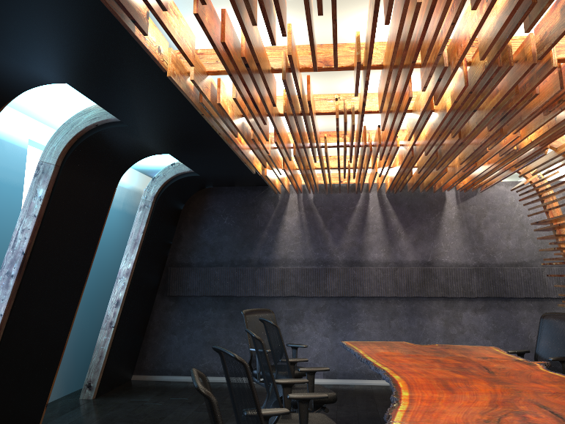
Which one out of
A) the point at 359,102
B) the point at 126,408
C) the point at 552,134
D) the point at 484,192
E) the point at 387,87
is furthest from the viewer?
the point at 484,192

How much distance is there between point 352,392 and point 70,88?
5.96 meters

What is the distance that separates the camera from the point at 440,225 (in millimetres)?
10629

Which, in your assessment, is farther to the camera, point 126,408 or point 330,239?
point 330,239

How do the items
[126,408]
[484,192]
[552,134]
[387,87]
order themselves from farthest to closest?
[484,192]
[126,408]
[552,134]
[387,87]

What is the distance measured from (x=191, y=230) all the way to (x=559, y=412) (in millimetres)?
7453

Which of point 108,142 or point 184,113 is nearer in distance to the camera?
point 184,113

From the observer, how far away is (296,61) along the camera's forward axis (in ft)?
13.8

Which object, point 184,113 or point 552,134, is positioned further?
point 552,134

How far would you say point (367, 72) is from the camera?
4112 millimetres

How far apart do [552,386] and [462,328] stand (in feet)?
17.2

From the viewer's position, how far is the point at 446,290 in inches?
414

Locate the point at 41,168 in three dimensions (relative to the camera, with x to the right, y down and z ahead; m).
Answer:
(-2.31, -0.41, 6.12)

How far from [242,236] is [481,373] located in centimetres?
559

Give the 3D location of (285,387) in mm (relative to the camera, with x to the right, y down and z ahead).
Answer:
(18, 1388, 5548)

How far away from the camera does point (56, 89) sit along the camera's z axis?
266 inches

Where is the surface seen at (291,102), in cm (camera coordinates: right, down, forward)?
(7, -84, 490)

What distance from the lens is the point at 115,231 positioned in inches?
445

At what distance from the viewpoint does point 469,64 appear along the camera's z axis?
454 cm

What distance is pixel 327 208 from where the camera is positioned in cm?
1081

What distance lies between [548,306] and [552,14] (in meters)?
7.70

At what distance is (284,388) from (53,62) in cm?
316

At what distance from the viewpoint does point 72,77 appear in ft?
15.0
